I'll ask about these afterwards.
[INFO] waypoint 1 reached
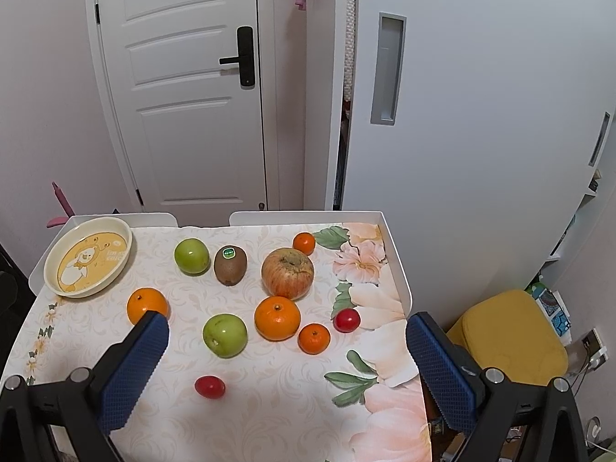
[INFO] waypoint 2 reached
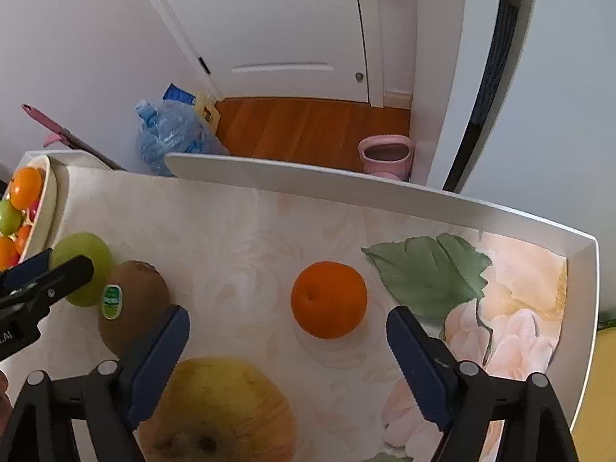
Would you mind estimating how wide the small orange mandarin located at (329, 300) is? 3.5 cm
